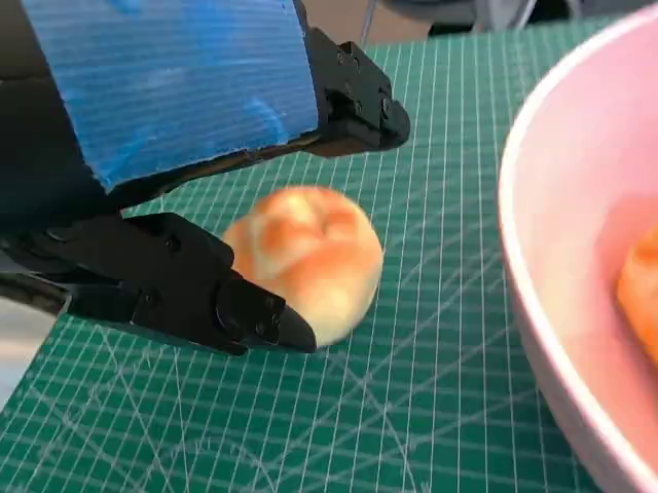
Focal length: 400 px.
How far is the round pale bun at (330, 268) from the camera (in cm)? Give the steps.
Physical size ≈ 6.7 cm
Edge pixels: (259, 202), (369, 305)
Size in pixels = √((369 - 259)² + (305 - 202)²) = 151 px
Depth = focal length × physical size / size in pixels = 400 × 6.7 / 151 = 17.7 cm
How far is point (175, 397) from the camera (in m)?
0.189
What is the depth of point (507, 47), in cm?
28.6
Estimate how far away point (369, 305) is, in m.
0.197
